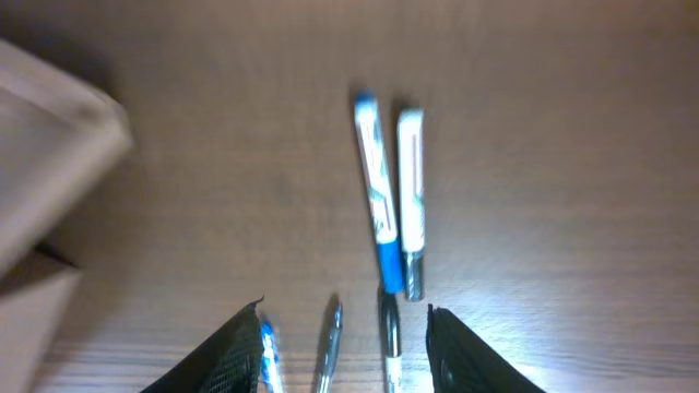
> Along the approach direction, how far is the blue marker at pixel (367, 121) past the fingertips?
6.7 inches
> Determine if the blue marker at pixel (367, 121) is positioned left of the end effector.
No
